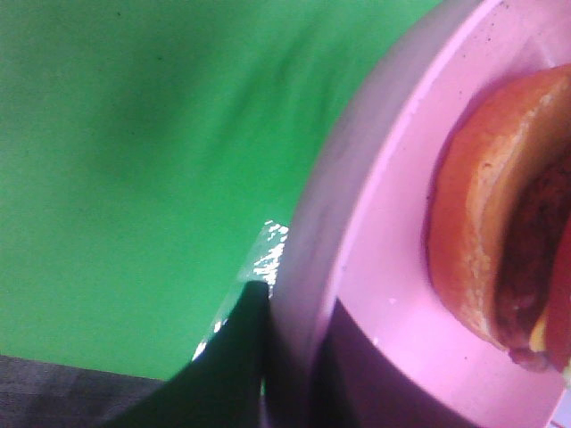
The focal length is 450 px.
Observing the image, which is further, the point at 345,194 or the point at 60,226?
the point at 60,226

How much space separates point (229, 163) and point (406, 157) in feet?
0.415

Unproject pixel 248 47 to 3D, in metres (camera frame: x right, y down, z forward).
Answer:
(-0.020, -0.078, 0.233)

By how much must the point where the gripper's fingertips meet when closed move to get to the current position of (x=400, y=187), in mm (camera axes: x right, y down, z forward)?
(35, -34, 20)

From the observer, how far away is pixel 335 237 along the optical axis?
8.1 cm

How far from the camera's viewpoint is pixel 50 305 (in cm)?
20.9

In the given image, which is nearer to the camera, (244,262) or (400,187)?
(400,187)

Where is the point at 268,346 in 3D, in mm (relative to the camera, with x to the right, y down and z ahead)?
(-4, 31, 94)

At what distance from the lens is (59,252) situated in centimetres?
20.4

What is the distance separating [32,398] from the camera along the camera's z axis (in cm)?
22.2

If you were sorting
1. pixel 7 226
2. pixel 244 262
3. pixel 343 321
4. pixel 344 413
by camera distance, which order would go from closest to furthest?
pixel 344 413 → pixel 343 321 → pixel 7 226 → pixel 244 262

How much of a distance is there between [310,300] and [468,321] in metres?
0.083

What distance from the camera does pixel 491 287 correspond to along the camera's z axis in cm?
13.6

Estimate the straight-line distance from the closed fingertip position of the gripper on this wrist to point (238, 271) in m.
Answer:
0.151

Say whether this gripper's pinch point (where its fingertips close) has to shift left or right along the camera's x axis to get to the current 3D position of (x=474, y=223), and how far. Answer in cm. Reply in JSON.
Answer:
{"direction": "right", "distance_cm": 5.5}

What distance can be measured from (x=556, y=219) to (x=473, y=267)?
28 mm

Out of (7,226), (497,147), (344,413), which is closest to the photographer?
(344,413)

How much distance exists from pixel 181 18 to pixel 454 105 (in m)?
0.134

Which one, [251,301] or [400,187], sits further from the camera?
[400,187]

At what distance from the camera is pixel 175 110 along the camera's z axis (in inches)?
8.61

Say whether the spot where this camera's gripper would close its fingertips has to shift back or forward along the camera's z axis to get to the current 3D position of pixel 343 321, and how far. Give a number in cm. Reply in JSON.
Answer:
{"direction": "back", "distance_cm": 2.7}

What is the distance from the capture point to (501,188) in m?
0.134

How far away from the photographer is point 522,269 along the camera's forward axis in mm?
136

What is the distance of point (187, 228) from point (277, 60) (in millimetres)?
104

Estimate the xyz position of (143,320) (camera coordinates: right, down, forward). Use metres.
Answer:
(-0.076, 0.066, 0.239)

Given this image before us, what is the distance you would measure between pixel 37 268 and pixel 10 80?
8.1 cm

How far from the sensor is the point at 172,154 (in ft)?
0.735
